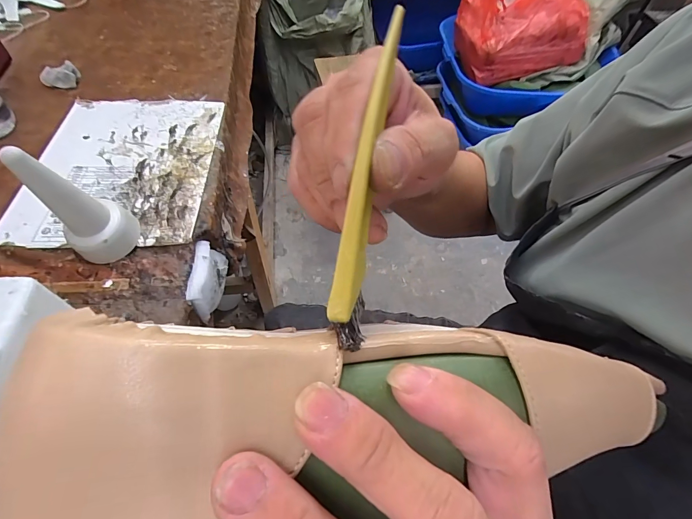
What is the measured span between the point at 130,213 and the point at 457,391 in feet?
1.506

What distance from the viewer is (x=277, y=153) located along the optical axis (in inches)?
59.16

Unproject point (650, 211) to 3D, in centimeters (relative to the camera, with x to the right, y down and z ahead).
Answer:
(17.5, -2.8, 21.3)

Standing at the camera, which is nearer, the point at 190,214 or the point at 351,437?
the point at 351,437

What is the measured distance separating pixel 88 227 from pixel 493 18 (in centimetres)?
121.9

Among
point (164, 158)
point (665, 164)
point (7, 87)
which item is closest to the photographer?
point (665, 164)

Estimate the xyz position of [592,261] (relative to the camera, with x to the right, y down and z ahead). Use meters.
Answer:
(0.156, 0.001, 0.233)

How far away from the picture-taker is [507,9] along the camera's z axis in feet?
3.529

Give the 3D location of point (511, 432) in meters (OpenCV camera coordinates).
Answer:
(0.047, 0.049, 0.105)

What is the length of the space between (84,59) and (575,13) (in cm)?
130.6

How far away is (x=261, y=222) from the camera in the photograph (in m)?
1.129

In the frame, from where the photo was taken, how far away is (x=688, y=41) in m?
0.205

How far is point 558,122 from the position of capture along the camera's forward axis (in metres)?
0.287

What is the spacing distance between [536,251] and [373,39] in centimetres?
140.1

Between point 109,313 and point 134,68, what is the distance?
19.43 inches

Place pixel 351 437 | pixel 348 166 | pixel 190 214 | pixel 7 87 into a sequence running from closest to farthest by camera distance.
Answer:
pixel 351 437
pixel 348 166
pixel 190 214
pixel 7 87

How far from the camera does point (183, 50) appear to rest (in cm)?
68.4

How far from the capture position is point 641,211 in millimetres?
216

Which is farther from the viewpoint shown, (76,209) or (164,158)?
(164,158)

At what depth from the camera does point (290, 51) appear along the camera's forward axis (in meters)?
1.292

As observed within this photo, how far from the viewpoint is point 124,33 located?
703 millimetres

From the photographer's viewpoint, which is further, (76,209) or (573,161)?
(76,209)

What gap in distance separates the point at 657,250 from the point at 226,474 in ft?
0.786
